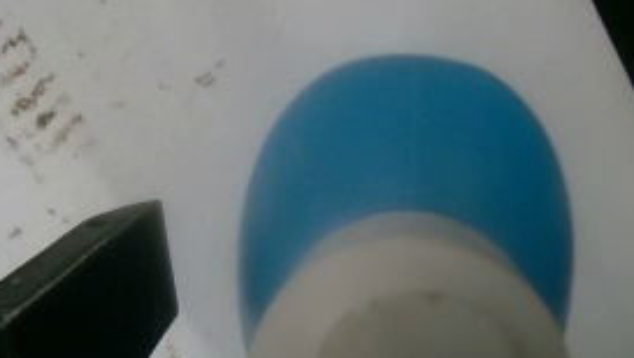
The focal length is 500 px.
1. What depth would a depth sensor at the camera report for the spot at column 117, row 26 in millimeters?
~237 mm.
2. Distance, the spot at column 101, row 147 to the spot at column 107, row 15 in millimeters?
~60 mm.
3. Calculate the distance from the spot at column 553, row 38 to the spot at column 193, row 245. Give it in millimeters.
~190 mm.
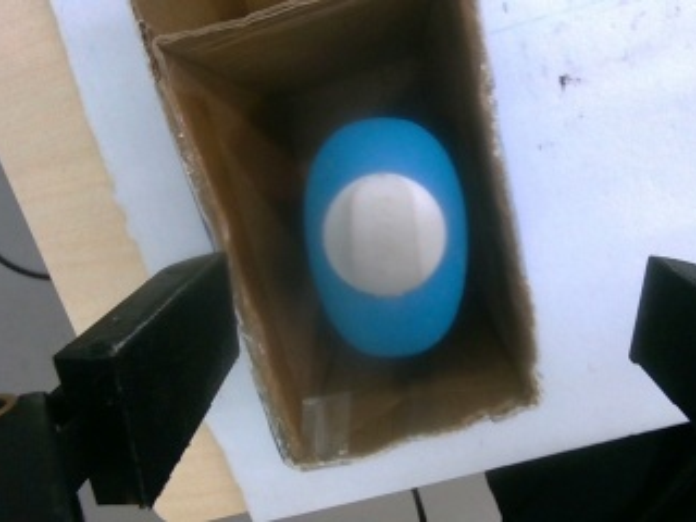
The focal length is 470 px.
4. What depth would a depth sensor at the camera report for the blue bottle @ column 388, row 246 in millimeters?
~125 mm.
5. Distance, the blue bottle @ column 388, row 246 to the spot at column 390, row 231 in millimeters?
~4 mm.
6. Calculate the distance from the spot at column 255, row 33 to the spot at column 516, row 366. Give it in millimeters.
~148 mm.
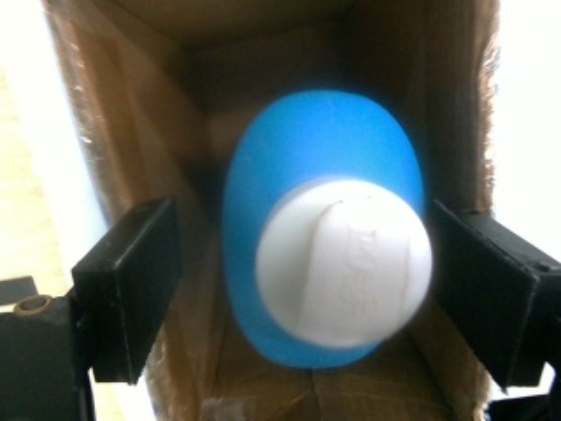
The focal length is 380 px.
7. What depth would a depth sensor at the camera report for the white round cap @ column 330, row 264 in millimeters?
~73 mm.
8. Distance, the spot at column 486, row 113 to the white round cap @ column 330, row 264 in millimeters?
~57 mm.
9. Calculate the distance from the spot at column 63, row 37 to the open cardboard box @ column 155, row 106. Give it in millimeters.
~53 mm.
